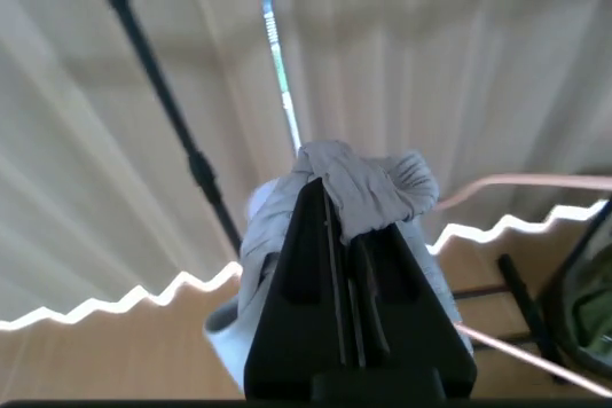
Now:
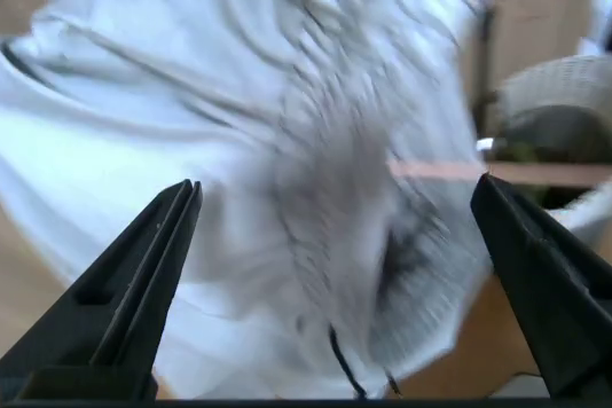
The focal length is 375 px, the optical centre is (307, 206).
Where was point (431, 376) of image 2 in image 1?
out of view
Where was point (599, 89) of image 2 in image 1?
out of view
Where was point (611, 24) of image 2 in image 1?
out of view
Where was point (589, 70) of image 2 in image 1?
out of view
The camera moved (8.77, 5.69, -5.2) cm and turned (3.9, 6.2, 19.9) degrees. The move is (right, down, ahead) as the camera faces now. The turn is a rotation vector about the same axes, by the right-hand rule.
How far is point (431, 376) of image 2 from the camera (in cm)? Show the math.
Same point in image 1: out of view, so can't triangulate
Depth by eye: about 102.7 cm
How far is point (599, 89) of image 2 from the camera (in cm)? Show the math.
Same point in image 1: out of view, so can't triangulate
Depth by eye: about 96.9 cm
